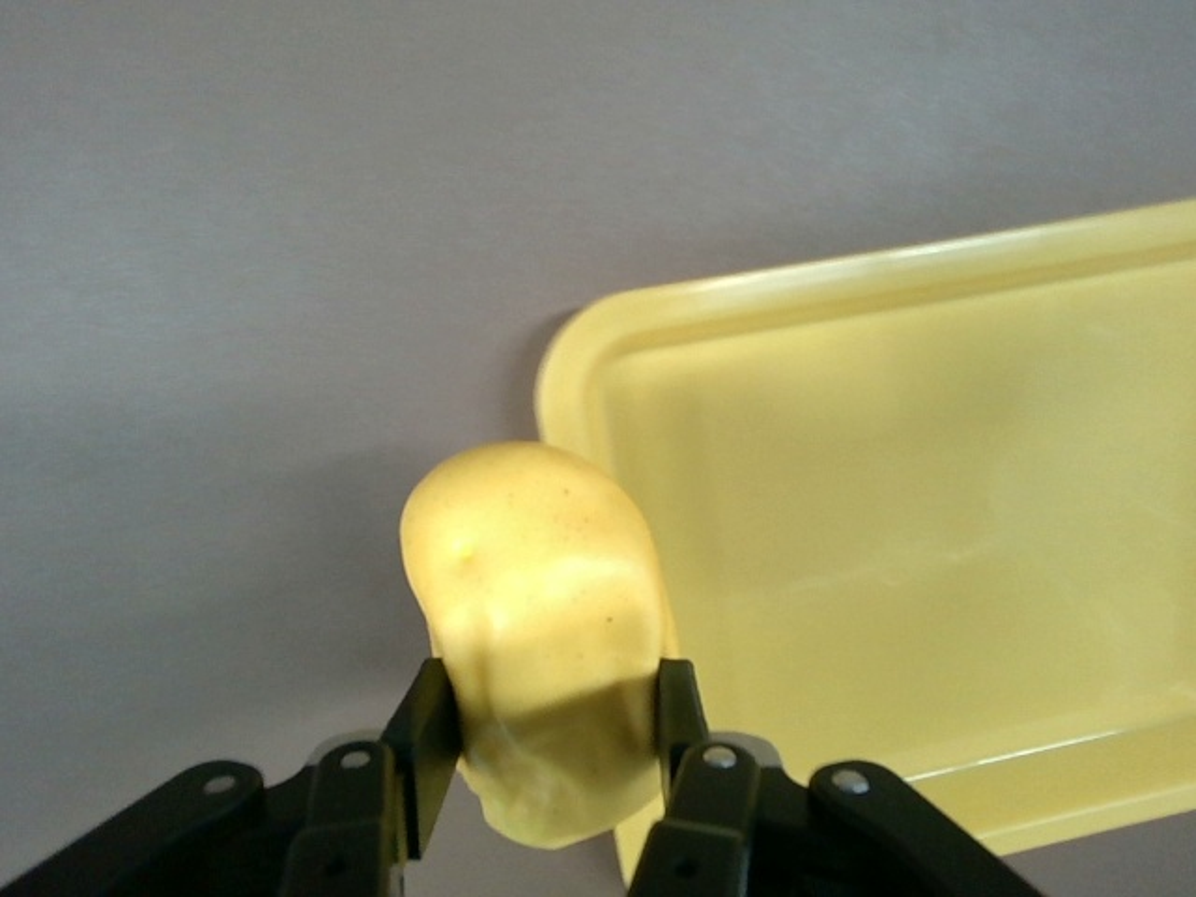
Let's figure out how wide the potato seen at (529, 552) is.
approx. 5.0 centimeters
Farther one, the tray seen at (907, 466) or the potato seen at (529, 552)?
the tray
What size is the potato seen at (529, 552) along its longest edge?
approx. 8.8 centimeters
